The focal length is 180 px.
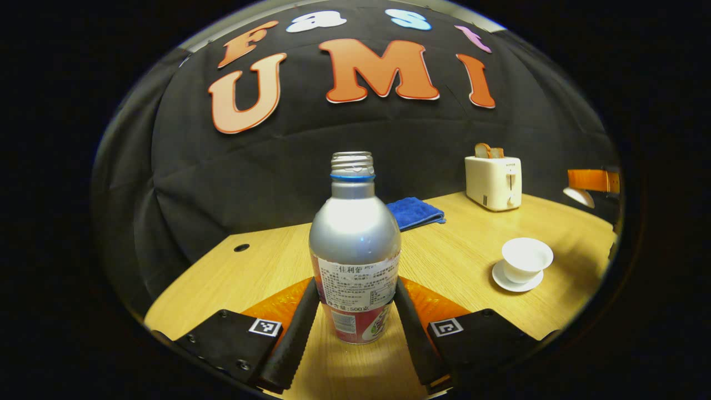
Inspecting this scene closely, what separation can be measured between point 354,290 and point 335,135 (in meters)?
0.401

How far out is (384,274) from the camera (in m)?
0.095

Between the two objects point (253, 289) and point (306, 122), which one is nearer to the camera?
point (253, 289)

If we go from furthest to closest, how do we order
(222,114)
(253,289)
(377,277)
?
(222,114)
(253,289)
(377,277)

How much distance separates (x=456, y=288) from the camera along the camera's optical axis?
16.2 centimetres

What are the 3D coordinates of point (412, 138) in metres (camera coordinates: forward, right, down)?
(0.439, 0.157, -0.201)

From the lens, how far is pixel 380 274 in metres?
0.094

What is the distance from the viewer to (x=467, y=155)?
19.01 inches

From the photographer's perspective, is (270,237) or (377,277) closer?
(377,277)

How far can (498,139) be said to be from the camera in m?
0.467

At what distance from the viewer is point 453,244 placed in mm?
264

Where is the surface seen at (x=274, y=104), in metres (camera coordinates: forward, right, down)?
(0.361, -0.209, -0.291)

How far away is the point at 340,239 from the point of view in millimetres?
89

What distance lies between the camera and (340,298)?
9.7 cm

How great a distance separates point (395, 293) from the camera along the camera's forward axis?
0.384ft

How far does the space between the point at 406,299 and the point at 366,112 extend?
436 mm

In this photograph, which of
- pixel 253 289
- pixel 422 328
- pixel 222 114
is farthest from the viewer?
pixel 222 114

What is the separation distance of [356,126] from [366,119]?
1.31 inches

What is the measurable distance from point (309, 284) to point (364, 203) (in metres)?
0.084

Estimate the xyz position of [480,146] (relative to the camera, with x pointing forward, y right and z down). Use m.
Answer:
(0.410, 0.375, -0.191)

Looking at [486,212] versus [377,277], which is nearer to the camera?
[377,277]

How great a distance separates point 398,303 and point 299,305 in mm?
69

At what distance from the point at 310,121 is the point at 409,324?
460 millimetres
